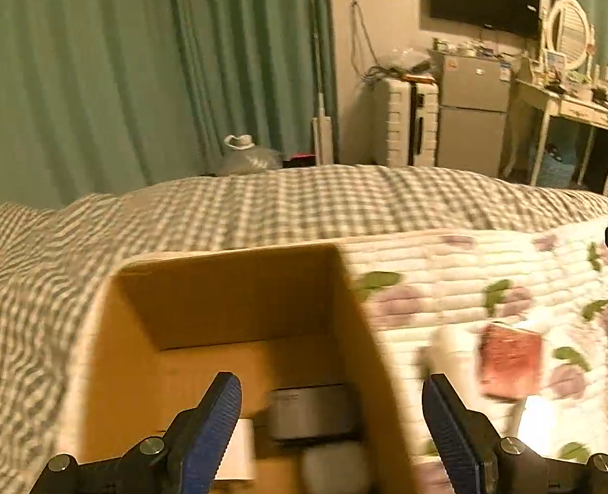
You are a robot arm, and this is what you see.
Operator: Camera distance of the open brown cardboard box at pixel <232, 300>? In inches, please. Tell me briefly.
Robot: About 10.5 inches from the camera.
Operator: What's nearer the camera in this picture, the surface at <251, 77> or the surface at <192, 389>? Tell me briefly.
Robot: The surface at <192, 389> is in front.
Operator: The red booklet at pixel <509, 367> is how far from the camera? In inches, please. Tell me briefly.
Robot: About 9.8 inches from the camera.
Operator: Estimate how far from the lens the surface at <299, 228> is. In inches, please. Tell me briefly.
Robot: Depth: 15.4 inches.
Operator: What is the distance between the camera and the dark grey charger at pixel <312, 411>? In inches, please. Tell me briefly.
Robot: About 8.7 inches from the camera.
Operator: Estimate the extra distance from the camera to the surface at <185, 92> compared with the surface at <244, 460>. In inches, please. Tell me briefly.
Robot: The surface at <185, 92> is 65.5 inches farther back.
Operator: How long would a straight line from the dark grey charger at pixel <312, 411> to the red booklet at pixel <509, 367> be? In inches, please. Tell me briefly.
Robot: approx 7.2 inches
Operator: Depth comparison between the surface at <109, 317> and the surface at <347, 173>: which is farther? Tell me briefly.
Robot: The surface at <347, 173> lies farther out.
